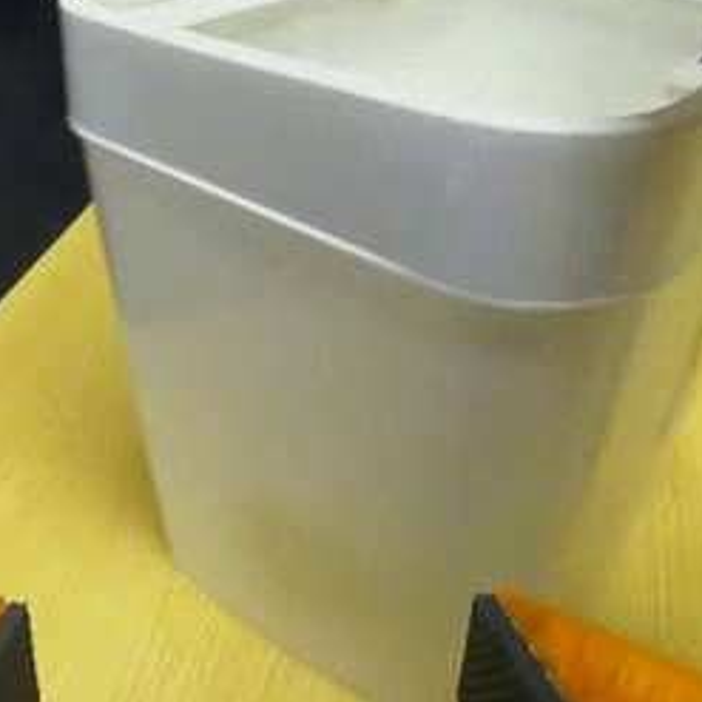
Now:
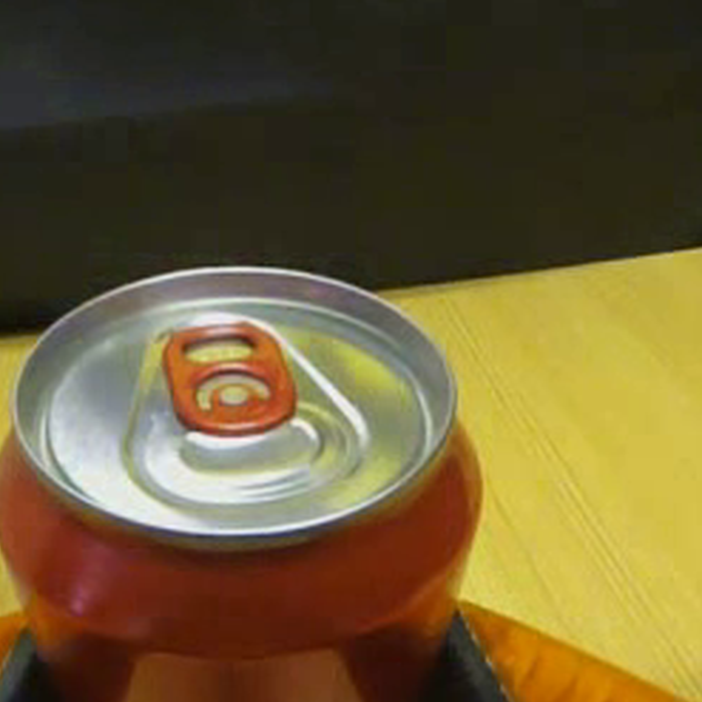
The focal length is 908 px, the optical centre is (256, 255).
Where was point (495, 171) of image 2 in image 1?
out of view
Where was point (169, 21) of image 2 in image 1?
out of view
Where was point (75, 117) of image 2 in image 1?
out of view
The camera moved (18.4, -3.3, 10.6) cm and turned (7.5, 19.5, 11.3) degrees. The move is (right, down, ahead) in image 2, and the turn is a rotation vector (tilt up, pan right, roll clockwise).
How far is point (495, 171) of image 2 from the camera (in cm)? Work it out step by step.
Match in image 1: out of view, so can't triangulate
Depth ≈ 58.6 cm
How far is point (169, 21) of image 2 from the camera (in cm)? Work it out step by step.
Match in image 1: out of view, so can't triangulate
Depth ≈ 48.7 cm
